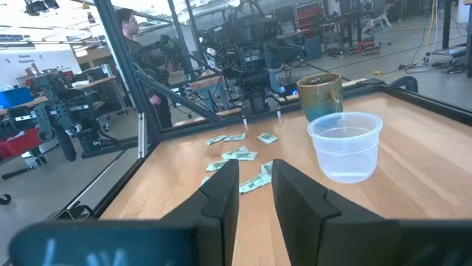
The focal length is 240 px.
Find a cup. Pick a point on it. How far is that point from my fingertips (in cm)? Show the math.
Where the fingertips would meet: at (258, 173), depth ≈ 10.9 cm
Cup: at (320, 88), depth ≈ 53.7 cm
Ahead = object depth - fingertip depth = 53.7 - 10.9 = 42.8 cm
Right of the fingertips ≈ 18.0 cm
Down from the fingertips ≈ -11.7 cm
Total distance = √(ahead² + right² + down²) = √(42.8² + 18.0² + (-11.7)²) = 47.9 cm
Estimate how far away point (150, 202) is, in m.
0.48
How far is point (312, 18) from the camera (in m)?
4.23
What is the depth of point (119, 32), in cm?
72.9
